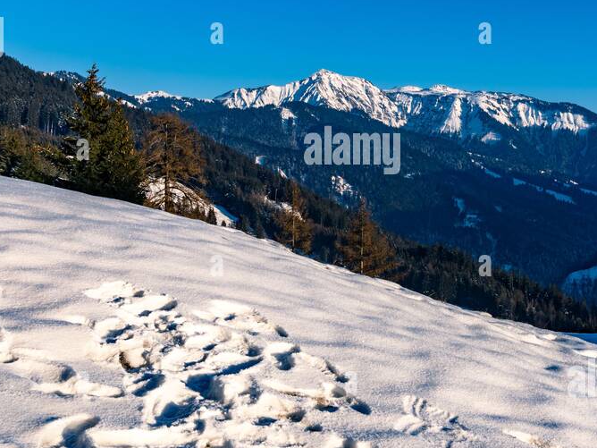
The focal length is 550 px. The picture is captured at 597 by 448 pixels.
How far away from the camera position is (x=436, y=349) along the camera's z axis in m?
8.86

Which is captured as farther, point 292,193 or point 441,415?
point 292,193

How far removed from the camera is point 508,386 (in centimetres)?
783

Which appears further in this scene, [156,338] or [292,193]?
[292,193]

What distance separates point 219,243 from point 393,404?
7.75m

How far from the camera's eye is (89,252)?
992 cm

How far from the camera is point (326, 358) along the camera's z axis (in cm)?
761

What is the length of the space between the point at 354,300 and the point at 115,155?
2379 cm

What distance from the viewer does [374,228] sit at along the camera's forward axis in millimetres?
41667

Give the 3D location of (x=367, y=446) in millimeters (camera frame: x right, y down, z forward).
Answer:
(709, 2207, 5524)

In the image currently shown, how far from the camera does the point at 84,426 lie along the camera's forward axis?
5321 mm

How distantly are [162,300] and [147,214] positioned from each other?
7753 millimetres

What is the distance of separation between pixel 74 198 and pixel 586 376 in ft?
42.6

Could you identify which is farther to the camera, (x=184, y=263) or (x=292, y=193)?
(x=292, y=193)

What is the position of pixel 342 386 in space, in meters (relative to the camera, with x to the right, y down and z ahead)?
(0.57, 2.00, 6.85)

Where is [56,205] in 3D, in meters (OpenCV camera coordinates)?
(-5.46, -0.46, 13.09)

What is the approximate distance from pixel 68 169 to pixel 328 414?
29.6 metres

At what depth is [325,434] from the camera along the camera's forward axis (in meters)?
5.69

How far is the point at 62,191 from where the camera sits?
1613cm

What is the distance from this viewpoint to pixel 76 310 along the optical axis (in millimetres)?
7690

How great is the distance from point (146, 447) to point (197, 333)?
2602 mm

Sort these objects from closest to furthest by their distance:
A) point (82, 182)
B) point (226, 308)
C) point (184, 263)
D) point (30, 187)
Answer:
point (226, 308) → point (184, 263) → point (30, 187) → point (82, 182)

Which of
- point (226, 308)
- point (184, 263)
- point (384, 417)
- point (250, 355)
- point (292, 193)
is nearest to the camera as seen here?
point (384, 417)
